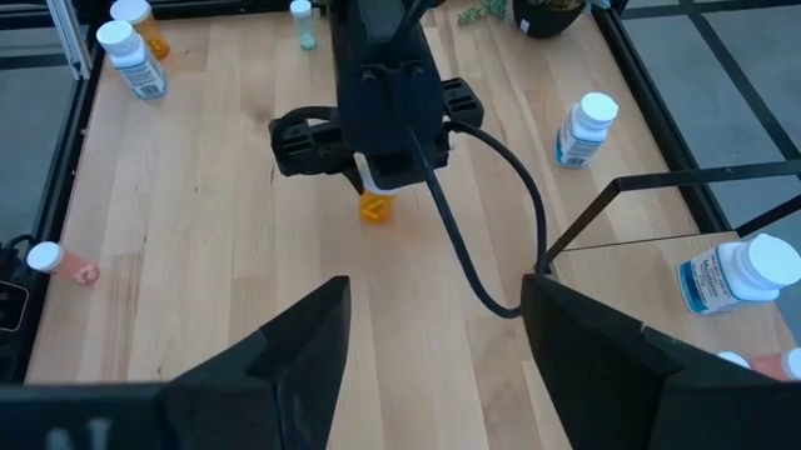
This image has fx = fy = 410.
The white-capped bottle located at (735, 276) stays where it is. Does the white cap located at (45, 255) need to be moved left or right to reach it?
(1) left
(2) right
2

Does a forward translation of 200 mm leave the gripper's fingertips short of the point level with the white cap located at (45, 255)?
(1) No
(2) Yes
2

